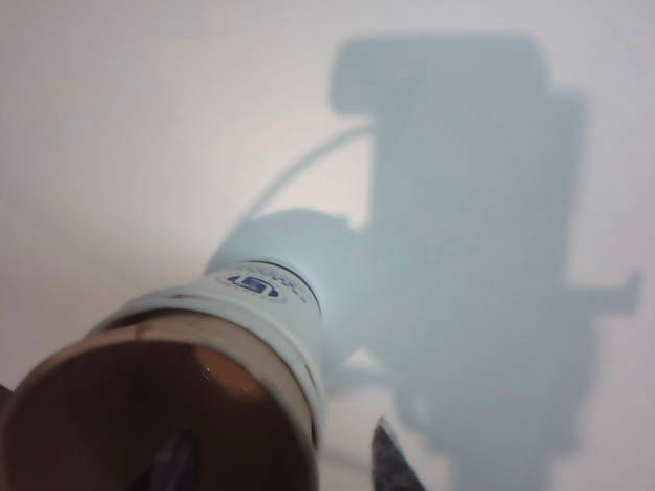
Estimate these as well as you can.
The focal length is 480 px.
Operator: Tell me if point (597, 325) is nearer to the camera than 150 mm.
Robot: no
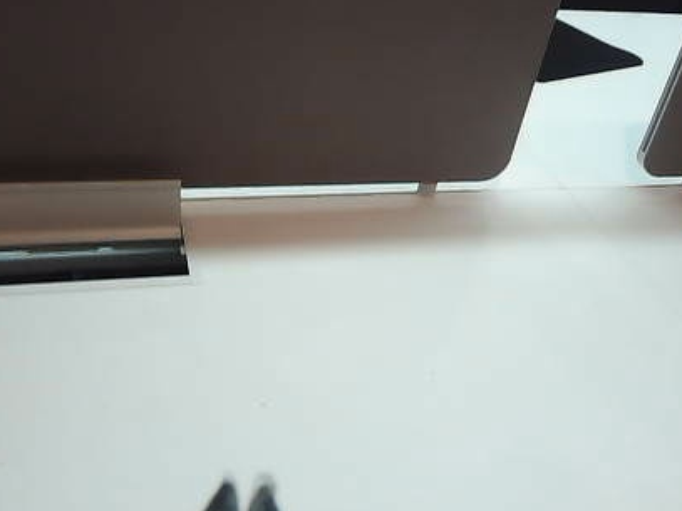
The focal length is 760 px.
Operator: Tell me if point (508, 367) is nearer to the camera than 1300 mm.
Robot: yes
